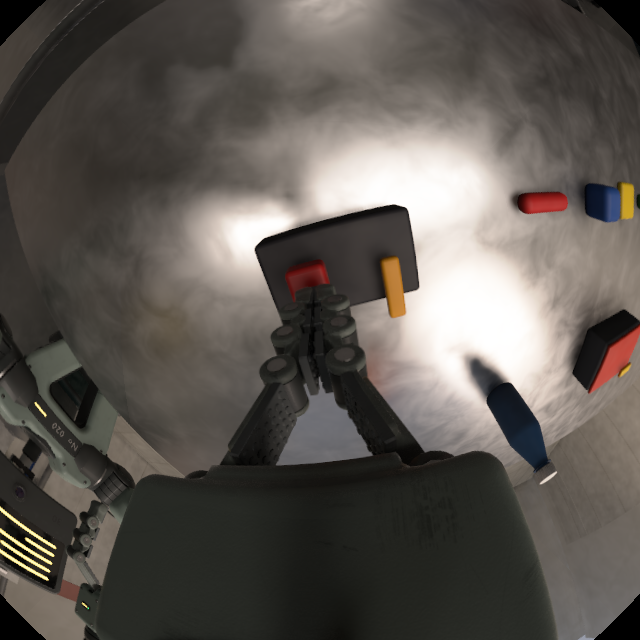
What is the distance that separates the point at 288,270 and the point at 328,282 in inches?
1.13

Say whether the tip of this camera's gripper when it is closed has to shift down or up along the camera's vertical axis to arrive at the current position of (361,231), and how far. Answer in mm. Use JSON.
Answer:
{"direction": "up", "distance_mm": 60}

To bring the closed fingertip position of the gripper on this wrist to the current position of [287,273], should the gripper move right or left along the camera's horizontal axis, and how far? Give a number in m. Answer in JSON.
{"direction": "left", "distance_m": 0.020}

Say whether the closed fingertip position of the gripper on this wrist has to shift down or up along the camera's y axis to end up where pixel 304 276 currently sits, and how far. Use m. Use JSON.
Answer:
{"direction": "up", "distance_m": 0.025}

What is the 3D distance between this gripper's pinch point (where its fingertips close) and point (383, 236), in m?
0.08

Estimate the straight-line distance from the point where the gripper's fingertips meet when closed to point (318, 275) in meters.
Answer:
0.03

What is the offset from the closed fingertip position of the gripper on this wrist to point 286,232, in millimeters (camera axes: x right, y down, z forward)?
(-25, -66, 43)

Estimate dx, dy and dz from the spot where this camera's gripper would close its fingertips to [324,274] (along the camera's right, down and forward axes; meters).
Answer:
(0.004, -0.027, 0.018)

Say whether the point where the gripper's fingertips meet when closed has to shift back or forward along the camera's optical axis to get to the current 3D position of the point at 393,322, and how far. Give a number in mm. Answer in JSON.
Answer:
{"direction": "forward", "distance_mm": 102}

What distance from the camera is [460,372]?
289 millimetres

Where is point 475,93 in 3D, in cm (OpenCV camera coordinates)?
(14.2, -20.7, 13.3)

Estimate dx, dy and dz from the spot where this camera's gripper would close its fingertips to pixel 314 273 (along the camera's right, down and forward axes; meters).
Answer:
(-0.002, -0.027, 0.016)

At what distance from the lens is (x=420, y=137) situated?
0.16 meters

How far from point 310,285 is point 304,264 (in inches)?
0.63

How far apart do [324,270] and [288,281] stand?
0.083 feet

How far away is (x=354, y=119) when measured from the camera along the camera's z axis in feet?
0.52

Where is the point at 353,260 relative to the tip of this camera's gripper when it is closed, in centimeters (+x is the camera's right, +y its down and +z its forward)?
(2.6, -4.1, 3.5)

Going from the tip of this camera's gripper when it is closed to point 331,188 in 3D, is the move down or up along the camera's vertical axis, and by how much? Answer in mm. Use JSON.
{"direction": "up", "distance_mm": 104}

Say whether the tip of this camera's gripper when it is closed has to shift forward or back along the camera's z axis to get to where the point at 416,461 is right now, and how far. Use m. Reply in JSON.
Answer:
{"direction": "back", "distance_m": 0.099}

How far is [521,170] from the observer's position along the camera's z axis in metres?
0.17
